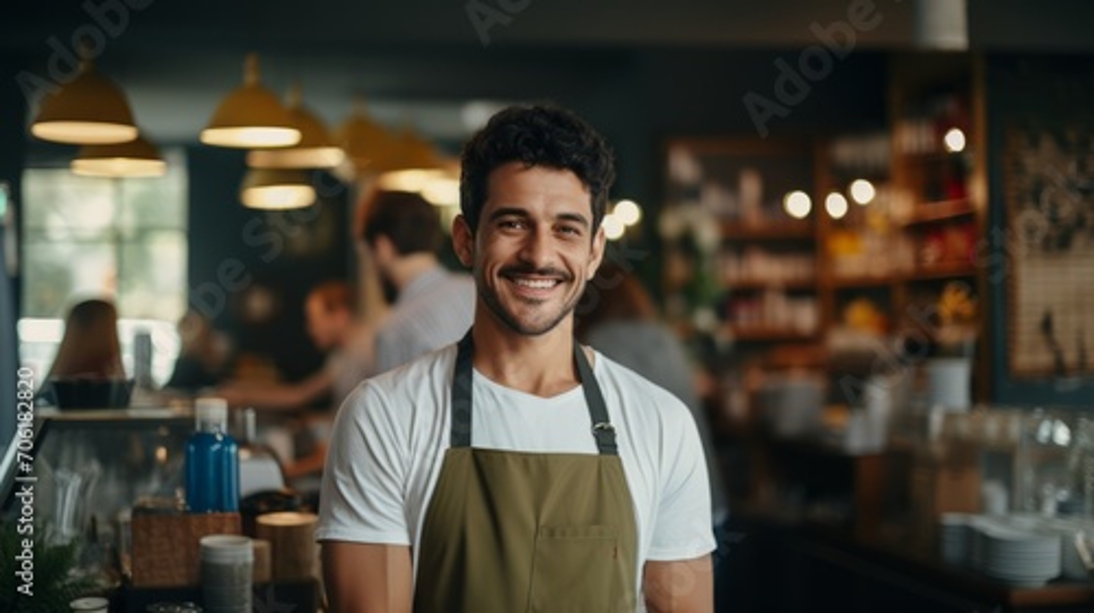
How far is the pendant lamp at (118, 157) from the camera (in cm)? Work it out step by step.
Endpoints: (70, 165), (166, 164)
Actual size ≈ 39.4 cm
Size in the image = √((166 − 70)² + (165 − 164)²) = 96 px
Focal length ≈ 1430 px
Distance = focal length × actual size ÷ size in the image = 1430 × 39.4 ÷ 96 = 586.9 cm
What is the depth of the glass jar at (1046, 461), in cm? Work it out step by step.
Endpoints: (1053, 409), (1041, 513)
Actual size ≈ 35.8 cm
Size in the image = √((1053 − 1041)² + (513 − 409)²) = 105 px
Distance = focal length × actual size ÷ size in the image = 1430 × 35.8 ÷ 105 = 487.6 cm
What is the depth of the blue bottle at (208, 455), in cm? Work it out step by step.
Endpoints: (212, 397), (211, 512)
Actual size ≈ 25.6 cm
Size in the image = √((212 − 211)² + (512 − 397)²) = 115 px
Distance = focal length × actual size ÷ size in the image = 1430 × 25.6 ÷ 115 = 318.3 cm
